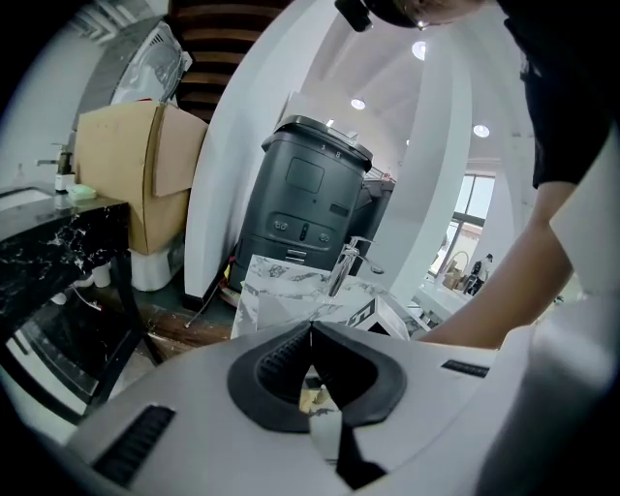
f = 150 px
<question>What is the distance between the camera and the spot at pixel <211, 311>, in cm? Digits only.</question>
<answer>67.0</answer>
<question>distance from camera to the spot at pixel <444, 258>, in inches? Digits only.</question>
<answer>147.5</answer>
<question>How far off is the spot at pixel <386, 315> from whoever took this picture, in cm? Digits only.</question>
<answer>15.4</answer>
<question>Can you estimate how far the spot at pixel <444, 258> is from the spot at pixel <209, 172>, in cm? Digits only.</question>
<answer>575.8</answer>
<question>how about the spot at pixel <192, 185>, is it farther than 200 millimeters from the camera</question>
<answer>yes</answer>
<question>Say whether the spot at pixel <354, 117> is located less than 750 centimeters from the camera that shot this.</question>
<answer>yes</answer>
